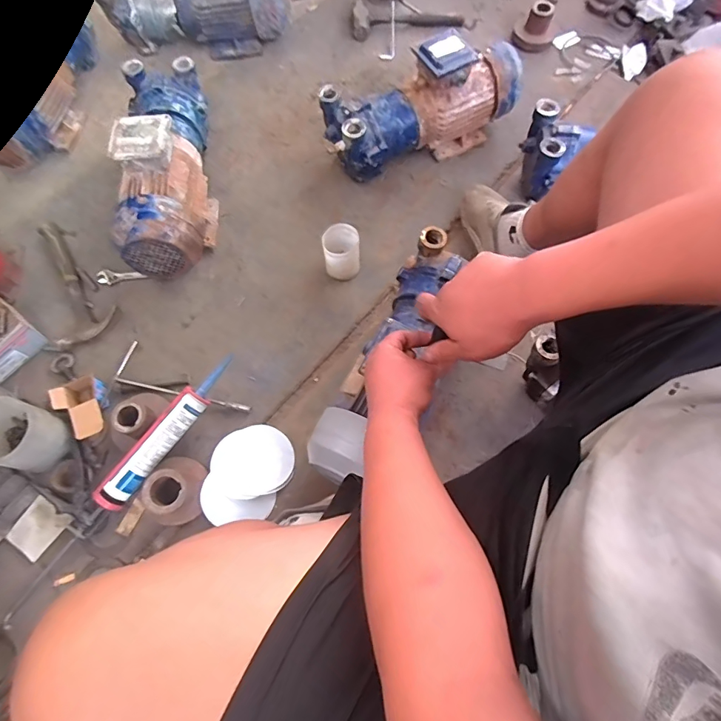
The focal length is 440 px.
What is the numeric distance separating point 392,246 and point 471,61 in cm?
42.4

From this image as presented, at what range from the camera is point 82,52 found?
1.205m

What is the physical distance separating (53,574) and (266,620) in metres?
0.670

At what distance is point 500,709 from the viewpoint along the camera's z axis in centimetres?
24.7

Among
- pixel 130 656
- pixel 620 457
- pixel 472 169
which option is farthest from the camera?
pixel 472 169

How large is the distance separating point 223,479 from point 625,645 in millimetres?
708

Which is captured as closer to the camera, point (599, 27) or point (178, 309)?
point (178, 309)

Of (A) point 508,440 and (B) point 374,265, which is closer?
(A) point 508,440

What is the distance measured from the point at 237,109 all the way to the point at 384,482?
1179mm

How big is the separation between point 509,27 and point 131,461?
5.375ft

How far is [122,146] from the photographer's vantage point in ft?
2.729

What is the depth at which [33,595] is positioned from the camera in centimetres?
74.4

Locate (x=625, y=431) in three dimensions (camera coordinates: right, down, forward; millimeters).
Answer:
(207, 55, 348)

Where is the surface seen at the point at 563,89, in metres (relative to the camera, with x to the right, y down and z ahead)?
(0.581, -0.773, 1.266)

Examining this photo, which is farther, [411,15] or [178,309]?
[411,15]

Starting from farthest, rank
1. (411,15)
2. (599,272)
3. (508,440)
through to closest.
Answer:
(411,15) > (508,440) > (599,272)

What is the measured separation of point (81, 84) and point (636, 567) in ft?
5.341

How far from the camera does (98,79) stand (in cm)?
123.0

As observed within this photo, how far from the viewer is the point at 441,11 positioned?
53.37 inches

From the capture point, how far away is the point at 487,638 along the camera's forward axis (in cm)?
28.2

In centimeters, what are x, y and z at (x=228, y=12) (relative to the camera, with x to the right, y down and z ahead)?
(-35.2, -92.8, 118.1)

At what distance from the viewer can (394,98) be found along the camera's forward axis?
3.258 feet

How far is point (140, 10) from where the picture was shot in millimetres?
1170
